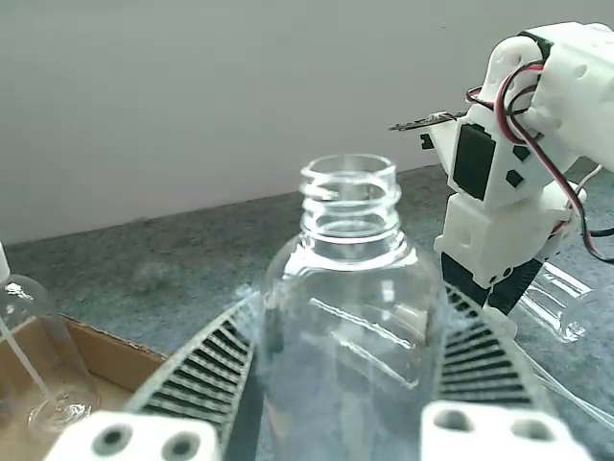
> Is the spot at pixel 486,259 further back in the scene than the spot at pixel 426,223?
nope
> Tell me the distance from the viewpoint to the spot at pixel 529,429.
3.0 inches
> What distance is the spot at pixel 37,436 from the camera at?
9.5 inches
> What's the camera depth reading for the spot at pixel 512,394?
3.3 inches
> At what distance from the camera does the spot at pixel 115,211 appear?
17.4 inches
